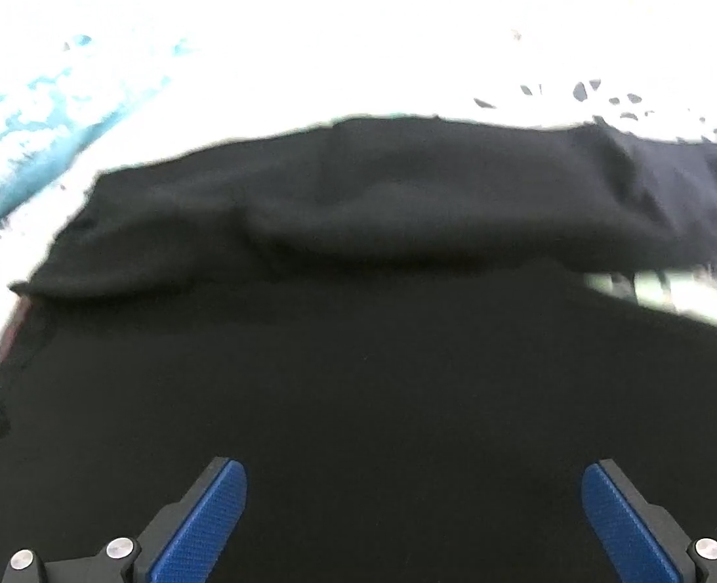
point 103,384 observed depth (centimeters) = 15.9
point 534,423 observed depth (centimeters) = 12.5
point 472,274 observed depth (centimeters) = 17.3
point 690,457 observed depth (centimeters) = 10.4
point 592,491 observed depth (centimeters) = 8.4
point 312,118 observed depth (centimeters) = 35.0
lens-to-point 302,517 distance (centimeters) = 11.5
